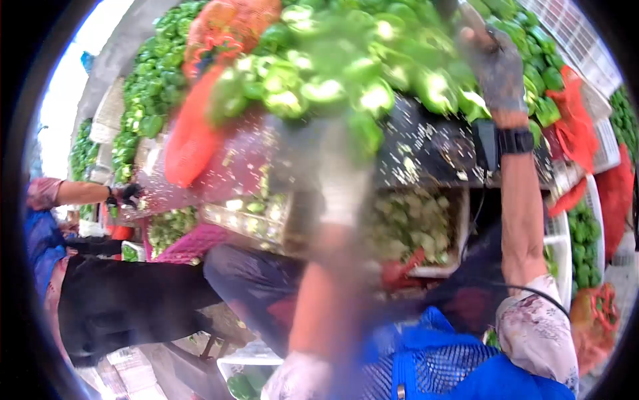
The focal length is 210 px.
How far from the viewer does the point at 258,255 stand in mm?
399

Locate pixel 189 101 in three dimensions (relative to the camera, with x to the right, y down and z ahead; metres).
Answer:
(-0.427, -0.305, 0.418)

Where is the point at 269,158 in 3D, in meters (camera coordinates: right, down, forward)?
(-0.151, -0.106, 0.428)

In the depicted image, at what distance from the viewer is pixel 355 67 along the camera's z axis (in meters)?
0.35

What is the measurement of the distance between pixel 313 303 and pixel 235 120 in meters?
0.47

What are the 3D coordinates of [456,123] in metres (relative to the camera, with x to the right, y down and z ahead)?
(0.255, -0.179, 0.359)

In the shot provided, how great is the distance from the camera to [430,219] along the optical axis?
508 millimetres

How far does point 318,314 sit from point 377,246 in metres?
0.28

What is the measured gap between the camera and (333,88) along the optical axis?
37.5 centimetres

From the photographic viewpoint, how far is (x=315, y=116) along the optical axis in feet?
1.40

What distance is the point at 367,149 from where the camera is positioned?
1.065ft

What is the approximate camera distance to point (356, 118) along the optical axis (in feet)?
1.03

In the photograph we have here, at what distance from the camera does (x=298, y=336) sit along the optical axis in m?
0.25

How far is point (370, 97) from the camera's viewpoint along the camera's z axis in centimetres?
35.1
